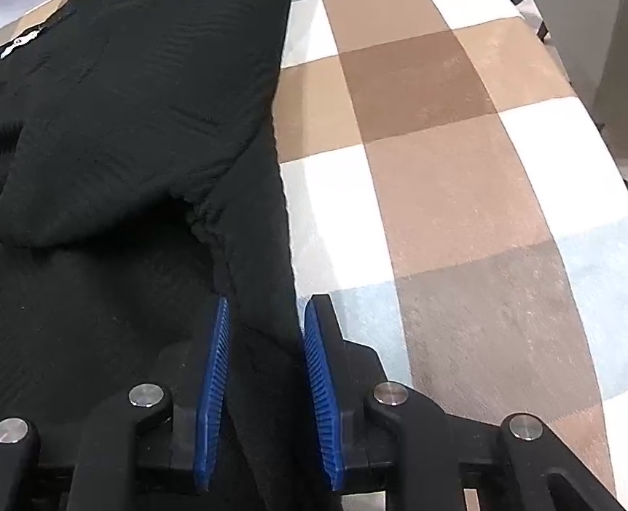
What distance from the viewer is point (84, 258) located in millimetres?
175

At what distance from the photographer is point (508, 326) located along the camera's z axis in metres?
0.137

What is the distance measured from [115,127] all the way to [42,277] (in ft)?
0.263

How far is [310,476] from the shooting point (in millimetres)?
122

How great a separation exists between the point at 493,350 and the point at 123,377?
0.421 ft

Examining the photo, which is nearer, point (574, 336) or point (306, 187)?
point (574, 336)

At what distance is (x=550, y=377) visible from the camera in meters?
0.126

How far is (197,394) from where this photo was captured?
83 mm

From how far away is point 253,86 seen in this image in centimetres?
19.6

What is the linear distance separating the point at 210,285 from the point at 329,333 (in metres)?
0.069

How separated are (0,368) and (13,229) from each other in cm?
6.9

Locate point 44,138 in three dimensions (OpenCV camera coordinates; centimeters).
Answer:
(-14.1, -5.9, 19.7)

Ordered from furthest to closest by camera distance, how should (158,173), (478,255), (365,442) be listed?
(158,173)
(478,255)
(365,442)

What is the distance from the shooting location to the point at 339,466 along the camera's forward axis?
71 millimetres

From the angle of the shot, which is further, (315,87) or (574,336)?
(315,87)

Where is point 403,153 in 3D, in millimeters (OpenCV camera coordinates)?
(37, -40, 176)

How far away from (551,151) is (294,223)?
10.9 centimetres

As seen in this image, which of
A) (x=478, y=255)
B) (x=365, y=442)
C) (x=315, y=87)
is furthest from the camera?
(x=315, y=87)

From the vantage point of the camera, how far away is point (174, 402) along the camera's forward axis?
8.0 centimetres

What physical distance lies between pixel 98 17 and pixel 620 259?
352 mm

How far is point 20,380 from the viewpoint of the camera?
157 millimetres

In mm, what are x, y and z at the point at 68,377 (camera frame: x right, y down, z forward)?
(-95, 51, 153)
